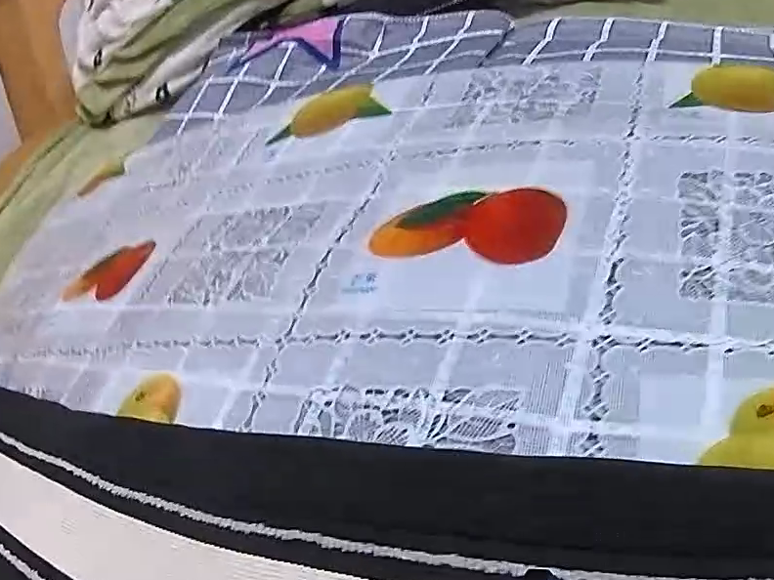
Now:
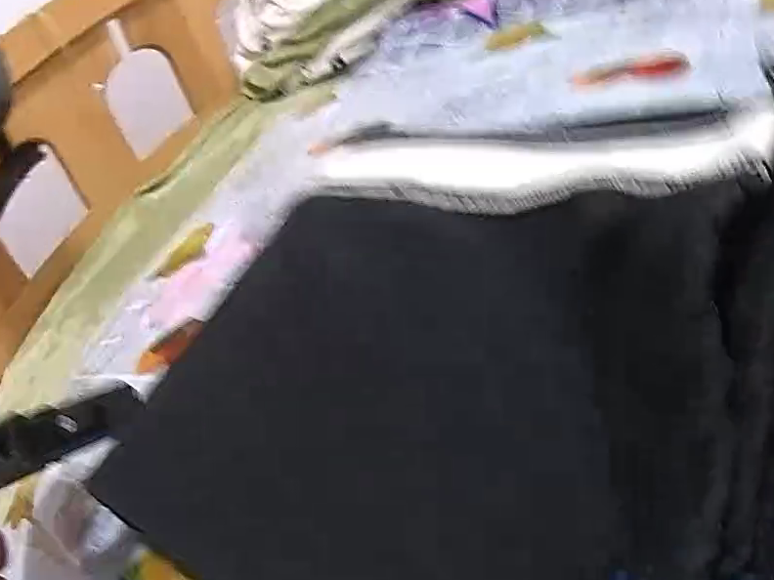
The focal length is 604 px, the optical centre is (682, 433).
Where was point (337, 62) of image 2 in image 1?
[162, 92]
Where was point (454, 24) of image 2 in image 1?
[286, 56]
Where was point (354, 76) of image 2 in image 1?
[165, 122]
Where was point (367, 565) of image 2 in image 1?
out of view
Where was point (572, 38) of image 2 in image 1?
[404, 122]
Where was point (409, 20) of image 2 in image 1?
[240, 44]
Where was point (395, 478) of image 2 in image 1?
out of view
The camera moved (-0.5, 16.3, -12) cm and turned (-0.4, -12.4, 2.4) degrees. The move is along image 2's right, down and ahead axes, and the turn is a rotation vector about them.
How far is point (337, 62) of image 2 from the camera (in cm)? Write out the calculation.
Match in image 1: (162, 92)
Lens distortion: too large to triangulate
Depth by eye ≈ 61.3 cm
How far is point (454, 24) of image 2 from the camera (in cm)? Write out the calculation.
Match in image 1: (286, 56)
Lens distortion: too large to triangulate
Depth by eye ≈ 54.1 cm
